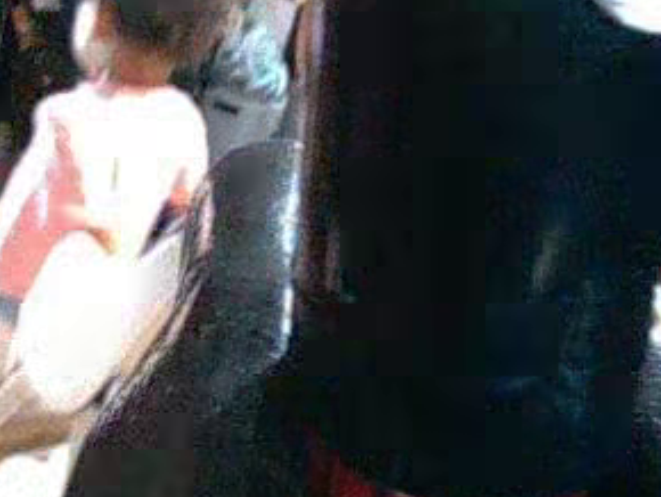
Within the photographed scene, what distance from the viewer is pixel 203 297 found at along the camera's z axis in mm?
69

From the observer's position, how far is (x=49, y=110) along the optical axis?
1.012 metres

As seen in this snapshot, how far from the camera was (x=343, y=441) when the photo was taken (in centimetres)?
6.1

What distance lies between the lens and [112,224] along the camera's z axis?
997mm

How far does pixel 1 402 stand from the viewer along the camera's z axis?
1032 mm

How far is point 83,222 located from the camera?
3.268 feet

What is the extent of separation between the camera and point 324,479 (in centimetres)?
6.2

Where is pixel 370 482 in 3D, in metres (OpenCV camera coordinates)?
(0.003, 0.015, 0.061)

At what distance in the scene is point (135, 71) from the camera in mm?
1001

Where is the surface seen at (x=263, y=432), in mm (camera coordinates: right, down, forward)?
(-4, 11, 59)

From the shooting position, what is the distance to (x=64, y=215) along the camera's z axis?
1003 millimetres
